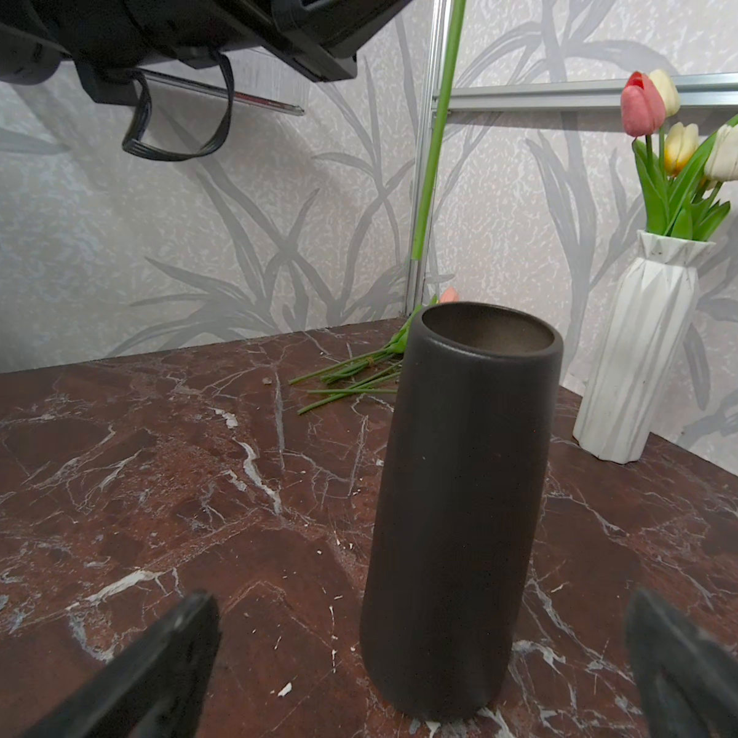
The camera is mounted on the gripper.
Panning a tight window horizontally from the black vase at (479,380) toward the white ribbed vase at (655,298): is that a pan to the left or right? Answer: Right
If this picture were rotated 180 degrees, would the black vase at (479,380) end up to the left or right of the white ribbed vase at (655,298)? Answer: Right
